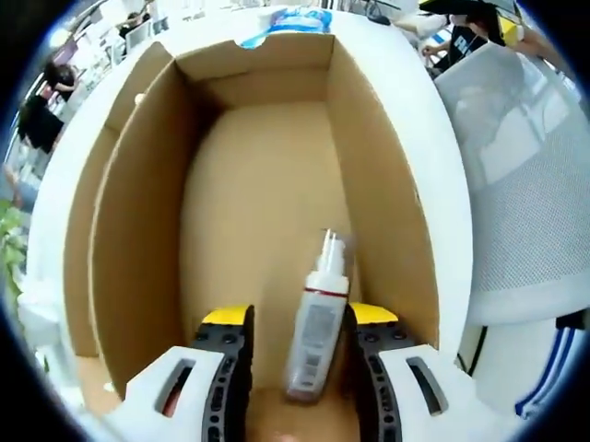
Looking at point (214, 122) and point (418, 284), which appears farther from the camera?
point (214, 122)

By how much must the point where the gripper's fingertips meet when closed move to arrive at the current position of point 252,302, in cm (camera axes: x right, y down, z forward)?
(-3.5, 1.1, 1.0)

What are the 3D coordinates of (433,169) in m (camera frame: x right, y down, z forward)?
(0.149, -0.057, 0.179)

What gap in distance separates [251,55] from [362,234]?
0.182m

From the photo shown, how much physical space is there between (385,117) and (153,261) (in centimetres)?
17.2

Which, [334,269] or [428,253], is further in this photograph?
[334,269]

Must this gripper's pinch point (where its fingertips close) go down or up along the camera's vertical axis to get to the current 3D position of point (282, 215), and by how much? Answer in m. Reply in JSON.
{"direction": "up", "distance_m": 0.054}

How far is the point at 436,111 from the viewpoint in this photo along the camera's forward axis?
21.3cm

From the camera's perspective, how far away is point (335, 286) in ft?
0.339

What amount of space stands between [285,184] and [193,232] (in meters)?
0.089

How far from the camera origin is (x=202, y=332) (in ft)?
0.232

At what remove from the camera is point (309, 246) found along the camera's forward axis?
0.149 metres

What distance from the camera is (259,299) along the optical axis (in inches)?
5.31

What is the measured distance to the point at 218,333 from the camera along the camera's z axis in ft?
0.236

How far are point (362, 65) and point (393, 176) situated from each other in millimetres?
287

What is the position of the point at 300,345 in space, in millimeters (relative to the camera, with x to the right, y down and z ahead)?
(-1, 69, 92)

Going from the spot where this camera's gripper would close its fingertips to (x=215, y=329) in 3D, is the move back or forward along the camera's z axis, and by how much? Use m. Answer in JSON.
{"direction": "back", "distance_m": 0.049}

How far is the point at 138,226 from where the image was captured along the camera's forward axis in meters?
0.097

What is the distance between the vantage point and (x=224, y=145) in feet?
0.568

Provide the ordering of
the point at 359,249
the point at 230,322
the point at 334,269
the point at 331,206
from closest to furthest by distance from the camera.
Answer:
the point at 230,322, the point at 334,269, the point at 359,249, the point at 331,206

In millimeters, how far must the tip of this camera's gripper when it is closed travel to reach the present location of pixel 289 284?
17

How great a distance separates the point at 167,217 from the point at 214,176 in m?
0.057

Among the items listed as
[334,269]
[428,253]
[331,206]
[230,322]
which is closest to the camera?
[428,253]

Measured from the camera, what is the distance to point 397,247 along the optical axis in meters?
0.084

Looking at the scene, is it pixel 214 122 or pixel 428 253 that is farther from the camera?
pixel 214 122

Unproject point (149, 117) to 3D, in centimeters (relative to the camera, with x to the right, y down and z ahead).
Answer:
(-11.6, -7.8, 9.9)

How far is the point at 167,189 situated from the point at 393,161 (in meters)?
0.164
